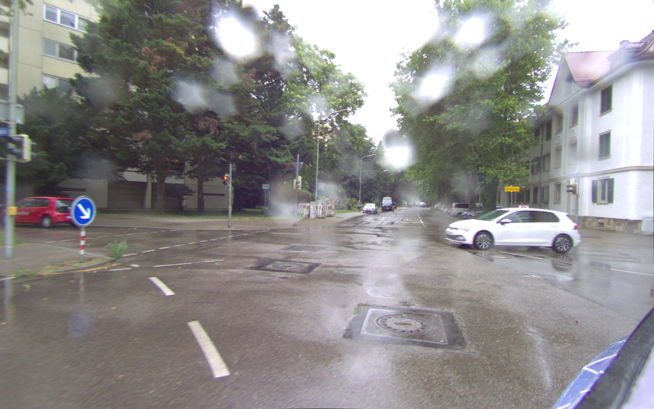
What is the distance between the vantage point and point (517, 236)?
11333 mm

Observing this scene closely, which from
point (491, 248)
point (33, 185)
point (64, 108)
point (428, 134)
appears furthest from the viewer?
point (428, 134)

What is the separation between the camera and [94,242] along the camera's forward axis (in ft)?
37.3

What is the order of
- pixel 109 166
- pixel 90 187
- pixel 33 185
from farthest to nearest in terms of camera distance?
pixel 90 187
pixel 109 166
pixel 33 185

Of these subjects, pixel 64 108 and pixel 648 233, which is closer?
pixel 648 233

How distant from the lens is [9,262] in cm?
762

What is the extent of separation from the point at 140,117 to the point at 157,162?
5.92m

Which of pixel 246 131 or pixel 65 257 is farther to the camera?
pixel 246 131

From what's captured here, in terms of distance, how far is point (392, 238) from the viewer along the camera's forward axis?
47.4 ft

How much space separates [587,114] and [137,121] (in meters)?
31.2

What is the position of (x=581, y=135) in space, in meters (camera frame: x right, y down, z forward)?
(19.62, -4.73, 25.62)

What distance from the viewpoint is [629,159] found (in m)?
20.4

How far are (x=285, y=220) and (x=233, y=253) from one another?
14452 mm

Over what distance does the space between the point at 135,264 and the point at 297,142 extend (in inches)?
801

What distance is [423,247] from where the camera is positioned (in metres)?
11.5

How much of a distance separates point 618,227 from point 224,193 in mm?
35353

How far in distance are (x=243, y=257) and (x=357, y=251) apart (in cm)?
339

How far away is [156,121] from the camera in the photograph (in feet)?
68.5

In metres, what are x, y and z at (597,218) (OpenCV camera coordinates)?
(19.22, 1.23, 23.67)

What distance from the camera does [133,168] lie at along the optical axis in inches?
1284

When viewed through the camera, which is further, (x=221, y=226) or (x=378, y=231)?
(x=221, y=226)

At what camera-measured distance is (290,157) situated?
80.6 ft

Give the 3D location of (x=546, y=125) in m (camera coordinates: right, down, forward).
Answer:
(22.19, -7.11, 33.55)
